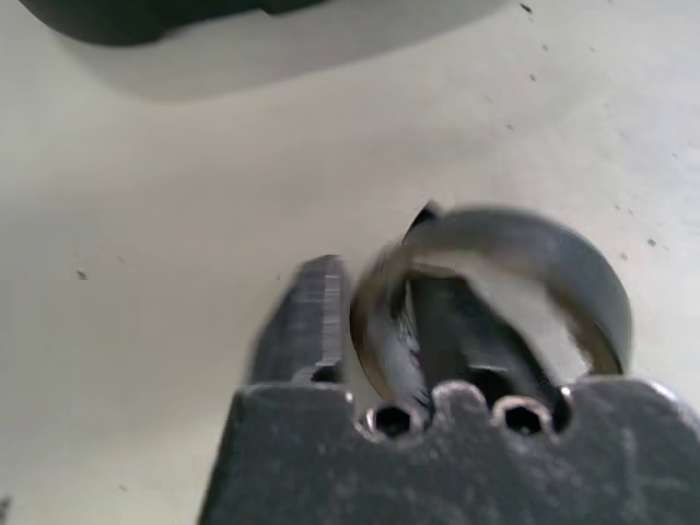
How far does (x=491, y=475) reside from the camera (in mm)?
46

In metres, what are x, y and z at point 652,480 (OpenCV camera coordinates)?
(0.033, 0.023, 0.045)

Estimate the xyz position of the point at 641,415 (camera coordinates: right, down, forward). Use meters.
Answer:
(0.036, 0.019, 0.051)

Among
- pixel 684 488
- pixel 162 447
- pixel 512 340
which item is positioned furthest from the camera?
pixel 162 447

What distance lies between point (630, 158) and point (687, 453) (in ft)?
0.298

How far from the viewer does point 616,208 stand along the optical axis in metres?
0.110

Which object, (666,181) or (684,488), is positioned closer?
(684,488)

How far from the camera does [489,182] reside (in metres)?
0.112

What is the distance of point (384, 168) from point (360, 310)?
0.042 m

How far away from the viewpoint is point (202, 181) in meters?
0.112

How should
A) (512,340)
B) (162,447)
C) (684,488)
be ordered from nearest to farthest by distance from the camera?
(684,488), (512,340), (162,447)

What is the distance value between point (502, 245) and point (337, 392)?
48 mm

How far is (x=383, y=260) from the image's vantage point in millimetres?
92

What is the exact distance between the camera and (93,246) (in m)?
0.108

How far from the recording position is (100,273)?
106 millimetres

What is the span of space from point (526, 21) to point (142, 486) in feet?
0.503

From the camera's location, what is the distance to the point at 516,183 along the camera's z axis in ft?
0.366

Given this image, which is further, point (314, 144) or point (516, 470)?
point (314, 144)

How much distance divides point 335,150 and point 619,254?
0.249ft

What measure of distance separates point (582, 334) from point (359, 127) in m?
0.073

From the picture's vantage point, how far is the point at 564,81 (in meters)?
0.116

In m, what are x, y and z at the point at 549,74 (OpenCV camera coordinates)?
(0.056, -0.051, 0.116)

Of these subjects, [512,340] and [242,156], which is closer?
[512,340]
